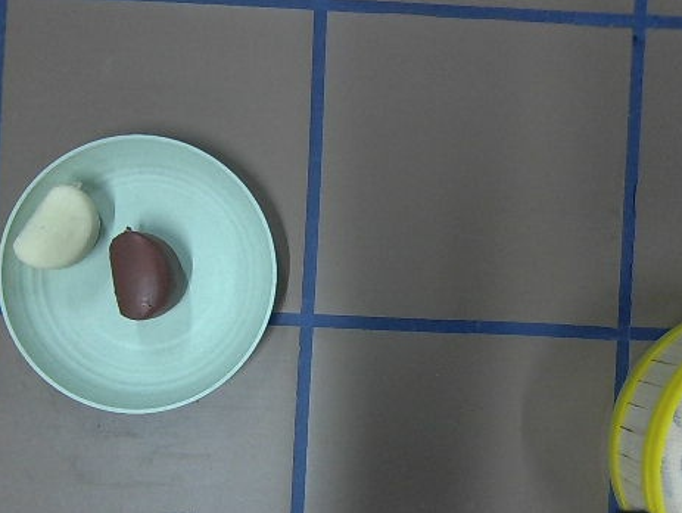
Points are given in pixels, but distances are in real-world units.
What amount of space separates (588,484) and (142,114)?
1.453 feet

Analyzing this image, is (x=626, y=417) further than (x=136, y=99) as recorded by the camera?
No

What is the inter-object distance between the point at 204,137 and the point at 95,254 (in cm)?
12.1

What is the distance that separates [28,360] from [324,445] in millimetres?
225

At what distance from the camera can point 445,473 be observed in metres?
0.514

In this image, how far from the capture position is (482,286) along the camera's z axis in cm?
52.1

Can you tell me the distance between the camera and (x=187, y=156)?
1.655 feet

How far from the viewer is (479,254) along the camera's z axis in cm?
52.2

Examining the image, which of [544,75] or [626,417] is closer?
[626,417]

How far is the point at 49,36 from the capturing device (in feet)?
1.733

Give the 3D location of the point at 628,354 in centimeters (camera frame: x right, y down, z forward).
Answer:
(22.0, 7.5, 51.7)

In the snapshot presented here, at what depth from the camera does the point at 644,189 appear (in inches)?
20.65

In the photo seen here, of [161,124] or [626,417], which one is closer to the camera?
[626,417]

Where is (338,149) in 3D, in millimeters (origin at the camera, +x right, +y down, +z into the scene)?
(-2, -82, 526)

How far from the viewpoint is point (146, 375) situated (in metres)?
0.512

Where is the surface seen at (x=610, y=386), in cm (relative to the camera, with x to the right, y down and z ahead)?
(20.6, 10.0, 51.6)

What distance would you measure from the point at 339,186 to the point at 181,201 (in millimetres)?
120

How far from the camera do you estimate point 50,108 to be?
0.526m

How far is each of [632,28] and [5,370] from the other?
0.548 metres

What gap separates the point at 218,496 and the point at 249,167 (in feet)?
0.825

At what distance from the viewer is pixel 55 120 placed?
1.725ft
